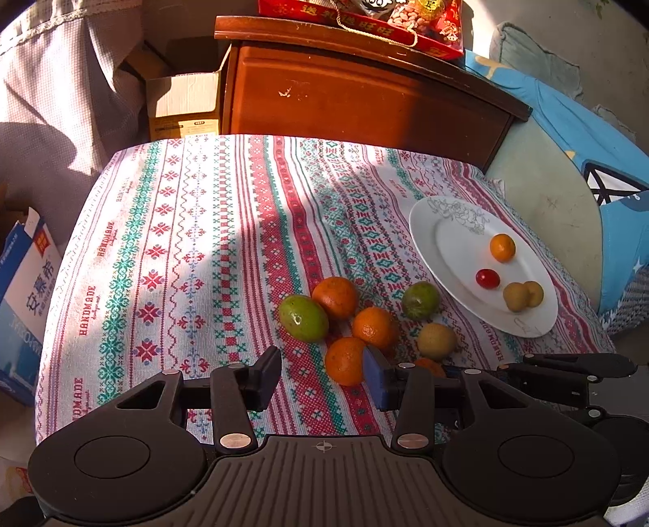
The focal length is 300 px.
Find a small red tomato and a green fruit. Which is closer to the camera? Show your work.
Small red tomato: at (487, 279), depth ≈ 26.0 cm
Green fruit: at (303, 317), depth ≈ 18.4 cm
Compare the depths: 18.4 < 26.0
Closer: green fruit
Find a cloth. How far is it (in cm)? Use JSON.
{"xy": [194, 235], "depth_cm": 23.3}
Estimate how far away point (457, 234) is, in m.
0.318
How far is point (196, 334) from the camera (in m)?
0.177
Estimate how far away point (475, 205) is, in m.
0.389
